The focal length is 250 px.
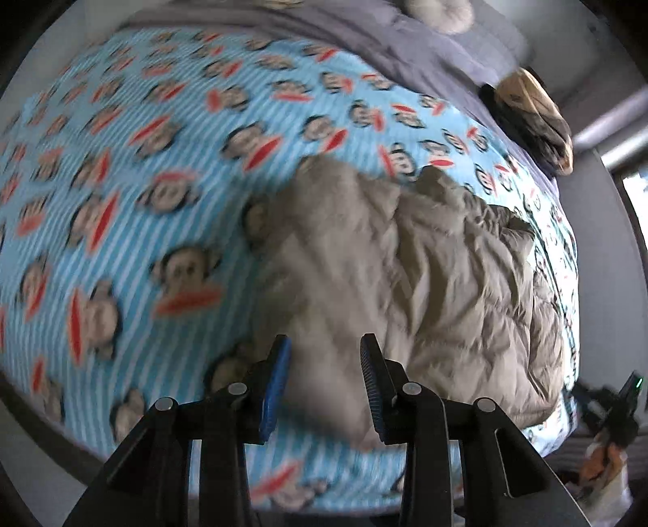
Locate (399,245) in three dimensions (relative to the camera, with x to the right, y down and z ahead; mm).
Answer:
(64, -27, 215)

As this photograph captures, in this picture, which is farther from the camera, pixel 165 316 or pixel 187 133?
pixel 187 133

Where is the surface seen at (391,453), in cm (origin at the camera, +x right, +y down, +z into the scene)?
(6.4, 17.5, 19.6)

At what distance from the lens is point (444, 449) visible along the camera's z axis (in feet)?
0.153

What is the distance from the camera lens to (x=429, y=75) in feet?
1.697

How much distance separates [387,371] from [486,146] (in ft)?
2.180

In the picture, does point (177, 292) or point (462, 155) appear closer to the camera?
point (177, 292)

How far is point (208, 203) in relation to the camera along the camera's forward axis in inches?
9.43

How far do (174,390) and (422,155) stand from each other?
48.8 centimetres

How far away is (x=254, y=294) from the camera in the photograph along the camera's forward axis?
233mm

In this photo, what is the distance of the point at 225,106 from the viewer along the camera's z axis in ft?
0.931

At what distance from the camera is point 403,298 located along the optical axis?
0.198m

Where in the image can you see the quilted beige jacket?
[425,264]

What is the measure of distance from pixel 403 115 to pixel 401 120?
2.3 cm

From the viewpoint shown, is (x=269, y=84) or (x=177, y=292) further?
(x=269, y=84)

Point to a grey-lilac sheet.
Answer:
[405,44]

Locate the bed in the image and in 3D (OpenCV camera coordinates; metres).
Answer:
(121, 183), at (-0.246, -0.112, 0.207)

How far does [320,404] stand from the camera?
0.152 meters

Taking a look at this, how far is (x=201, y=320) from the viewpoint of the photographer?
0.678 ft

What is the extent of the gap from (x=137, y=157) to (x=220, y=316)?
0.245 metres
